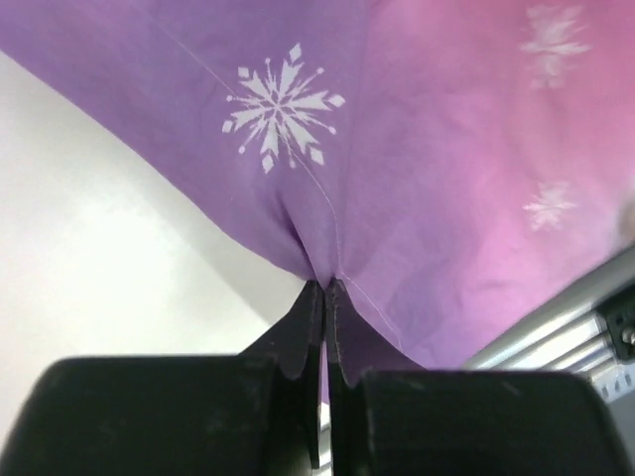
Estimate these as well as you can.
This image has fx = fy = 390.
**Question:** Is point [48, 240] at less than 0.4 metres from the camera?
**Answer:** yes

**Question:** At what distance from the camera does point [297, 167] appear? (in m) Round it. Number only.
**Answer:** 0.17

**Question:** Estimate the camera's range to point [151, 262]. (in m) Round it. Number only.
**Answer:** 0.21

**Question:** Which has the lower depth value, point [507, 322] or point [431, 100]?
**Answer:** point [431, 100]

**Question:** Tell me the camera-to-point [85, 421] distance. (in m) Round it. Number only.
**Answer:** 0.03

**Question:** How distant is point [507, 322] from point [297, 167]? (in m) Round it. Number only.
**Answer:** 0.18

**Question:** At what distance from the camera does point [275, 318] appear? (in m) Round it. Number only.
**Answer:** 0.24

